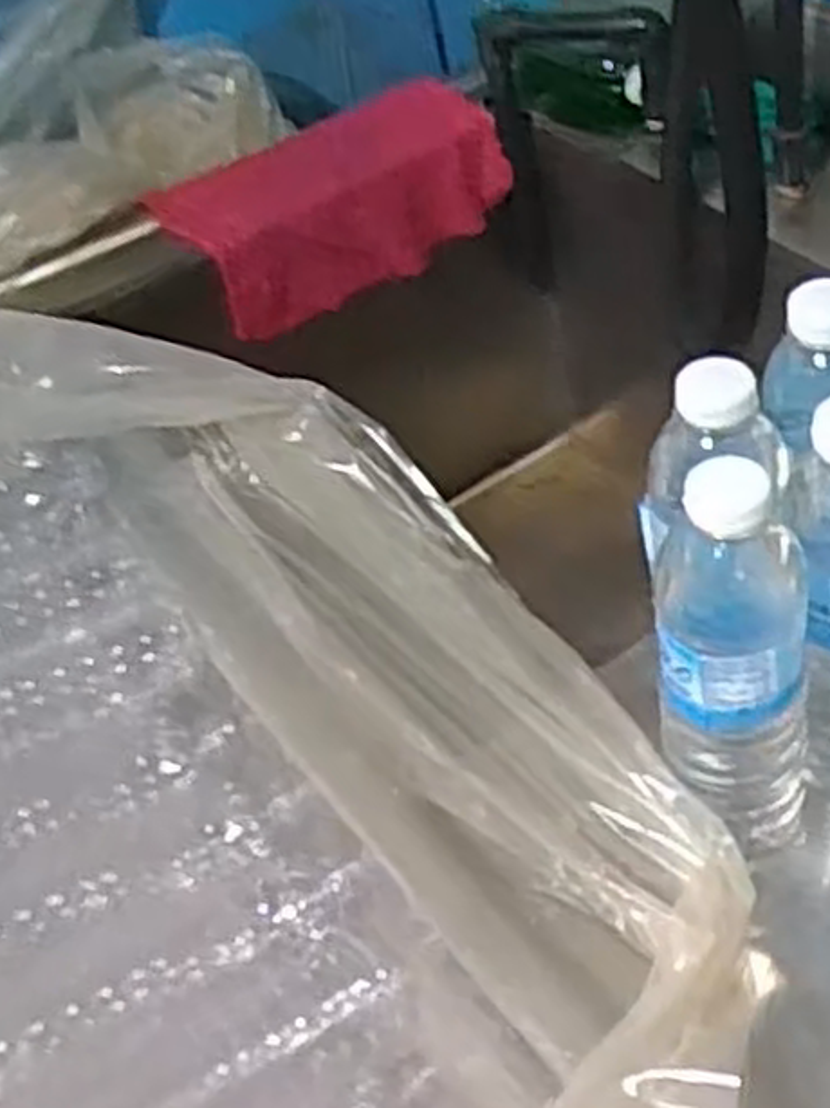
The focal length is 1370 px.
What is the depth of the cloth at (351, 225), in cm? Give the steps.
Opposite edges: (189, 245), (488, 113)
Physical span ≈ 25.9 cm
Apparent span = √((488 − 189)² + (245 − 113)²) = 327 px
Depth = focal length × physical span / apparent span = 1370 × 25.9 / 327 = 108.5 cm
